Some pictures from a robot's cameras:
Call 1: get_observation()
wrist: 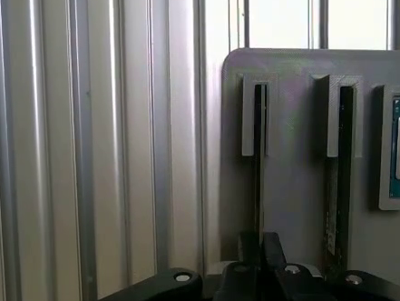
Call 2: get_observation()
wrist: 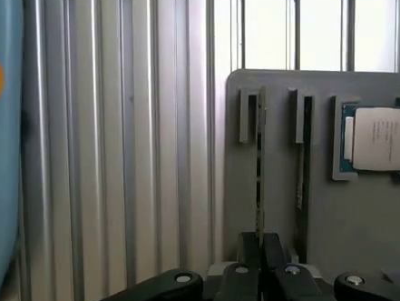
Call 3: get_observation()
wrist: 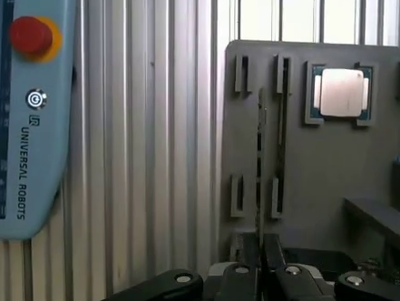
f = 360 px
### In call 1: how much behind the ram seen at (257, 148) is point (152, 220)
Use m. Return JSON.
{"answer_m": 0.031}

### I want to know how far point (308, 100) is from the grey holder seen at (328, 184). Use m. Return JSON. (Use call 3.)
{"answer_m": 0.082}

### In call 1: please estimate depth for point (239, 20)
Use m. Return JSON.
{"answer_m": 0.177}

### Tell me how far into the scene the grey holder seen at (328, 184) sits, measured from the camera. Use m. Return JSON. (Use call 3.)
{"answer_m": 0.328}

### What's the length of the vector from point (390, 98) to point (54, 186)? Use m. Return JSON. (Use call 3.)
{"answer_m": 0.312}

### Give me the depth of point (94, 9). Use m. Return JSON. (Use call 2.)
{"answer_m": 0.261}

